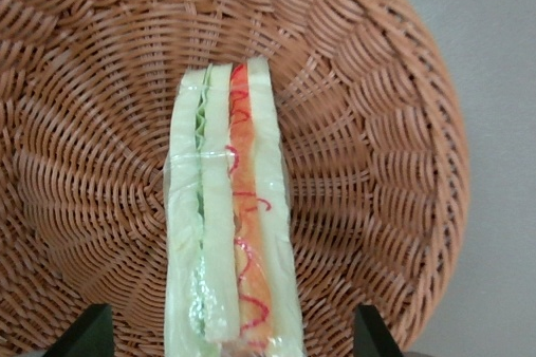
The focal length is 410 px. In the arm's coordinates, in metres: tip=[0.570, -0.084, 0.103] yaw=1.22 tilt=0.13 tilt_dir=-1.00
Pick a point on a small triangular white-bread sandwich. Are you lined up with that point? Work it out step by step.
Small triangular white-bread sandwich: at (230, 249)
Going straight down, the gripper lands at: (236, 310)
Gap right in the image ≈ 0.000 m
Gap up in the image ≈ 0.028 m
Image right, in the arm's axes = (cos(yaw), sin(yaw)) = (cos(1.22), sin(1.22)) = (0.344, 0.939)
Image up, in the arm's axes = (-sin(yaw), cos(yaw)) = (-0.939, 0.344)
Move = gap right × image right + gap up × image up = 0.000 × (0.344, 0.939) + 0.028 × (-0.939, 0.344) = (-0.026, 0.010) m
Goal = tip + move = (0.570, -0.084) + (-0.026, 0.010) = (0.544, -0.074) m
Length of the move = √((-0.026)² + 0.010²) = 0.028 m
Lined up (within 0.02 m)? 0.028 ≥ 0.02, so no
